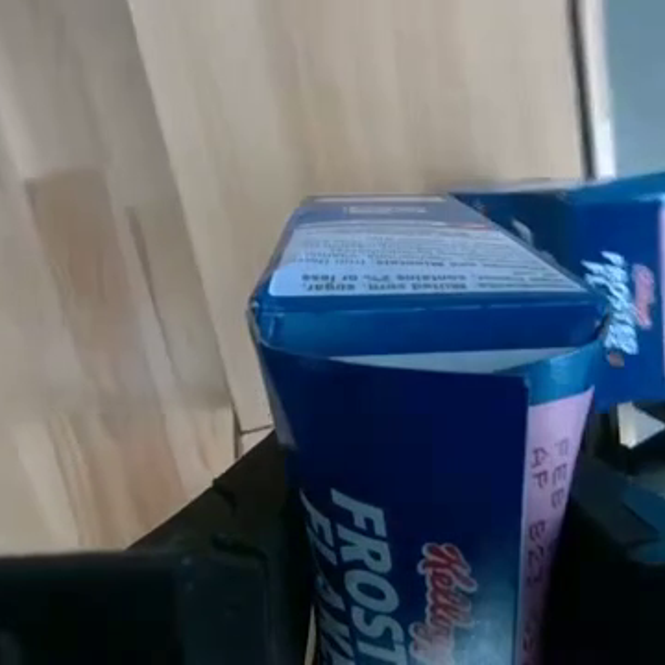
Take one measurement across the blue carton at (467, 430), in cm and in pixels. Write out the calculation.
Physical size ≈ 3.2 cm
Opposite edges: (278, 430), (580, 430)
Size in the image = 580 − 278 = 302 px
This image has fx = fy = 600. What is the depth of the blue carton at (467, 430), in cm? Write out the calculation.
Depth = focal length × physical size ÷ size in the image = 600 × 3.2 ÷ 302 = 6.4 cm
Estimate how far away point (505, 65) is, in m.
0.276
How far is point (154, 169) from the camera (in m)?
0.299
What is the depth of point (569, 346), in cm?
6.0
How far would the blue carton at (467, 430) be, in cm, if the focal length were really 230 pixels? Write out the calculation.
Depth = focal length × physical size ÷ size in the image = 230 × 3.2 ÷ 302 = 2.4 cm
